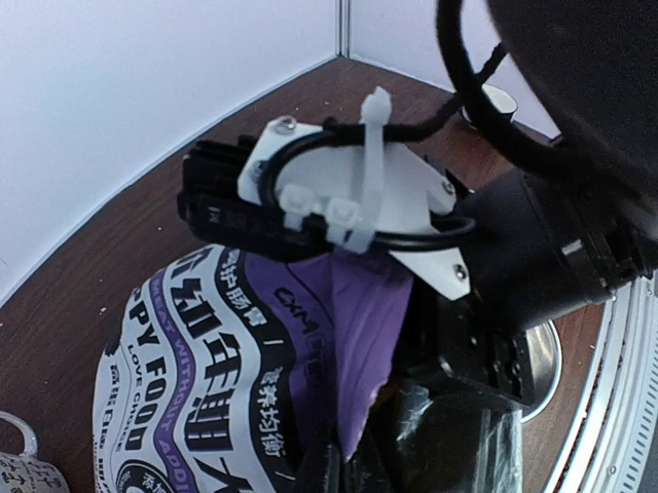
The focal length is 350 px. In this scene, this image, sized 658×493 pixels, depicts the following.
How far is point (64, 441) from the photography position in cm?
26.8

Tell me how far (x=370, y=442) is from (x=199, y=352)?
8.5 centimetres

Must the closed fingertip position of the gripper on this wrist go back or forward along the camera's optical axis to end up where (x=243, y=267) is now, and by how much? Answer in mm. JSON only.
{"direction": "forward", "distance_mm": 38}

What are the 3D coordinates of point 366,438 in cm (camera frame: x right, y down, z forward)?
(0.7, 4.6, 7.9)

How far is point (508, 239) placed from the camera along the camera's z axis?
9.6 centimetres

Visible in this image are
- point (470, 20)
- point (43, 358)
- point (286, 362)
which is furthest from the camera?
point (470, 20)

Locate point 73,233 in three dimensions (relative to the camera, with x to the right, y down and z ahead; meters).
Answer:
(-0.421, -0.037, 0.442)

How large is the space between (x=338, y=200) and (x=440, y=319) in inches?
1.75

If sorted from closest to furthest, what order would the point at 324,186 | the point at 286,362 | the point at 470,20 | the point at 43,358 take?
the point at 324,186, the point at 286,362, the point at 43,358, the point at 470,20

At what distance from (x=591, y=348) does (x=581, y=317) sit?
0.04 meters

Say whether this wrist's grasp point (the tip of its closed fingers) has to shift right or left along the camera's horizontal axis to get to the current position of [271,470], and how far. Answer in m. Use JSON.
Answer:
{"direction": "left", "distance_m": 0.023}

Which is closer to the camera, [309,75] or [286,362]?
[286,362]

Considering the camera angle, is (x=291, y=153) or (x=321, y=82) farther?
(x=321, y=82)

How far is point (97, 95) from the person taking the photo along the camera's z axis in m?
0.40

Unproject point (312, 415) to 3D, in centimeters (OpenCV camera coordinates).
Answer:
(-0.8, 4.8, 9.7)

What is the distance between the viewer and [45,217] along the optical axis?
0.41m

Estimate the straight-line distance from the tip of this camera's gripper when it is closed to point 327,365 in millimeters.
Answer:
22

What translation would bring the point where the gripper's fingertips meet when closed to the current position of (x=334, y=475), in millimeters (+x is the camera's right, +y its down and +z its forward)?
(-2, -3, -25)

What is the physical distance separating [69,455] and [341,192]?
1.381 ft

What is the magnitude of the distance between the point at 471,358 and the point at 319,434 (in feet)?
0.16

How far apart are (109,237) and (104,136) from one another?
166mm

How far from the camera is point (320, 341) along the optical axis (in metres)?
0.10

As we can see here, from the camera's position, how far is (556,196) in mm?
85

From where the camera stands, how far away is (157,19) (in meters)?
0.41

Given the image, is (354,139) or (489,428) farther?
(489,428)

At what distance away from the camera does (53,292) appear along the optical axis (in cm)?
38.0

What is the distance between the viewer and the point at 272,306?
0.12 meters
